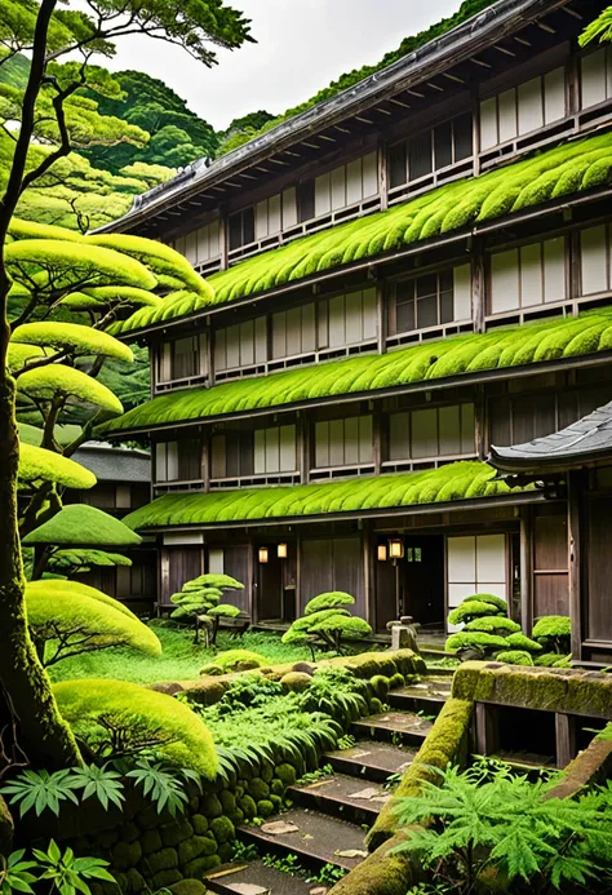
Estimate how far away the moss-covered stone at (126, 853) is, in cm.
709.0
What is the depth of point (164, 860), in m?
7.406
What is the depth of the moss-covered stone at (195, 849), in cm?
776.8
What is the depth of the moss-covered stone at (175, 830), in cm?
762.1
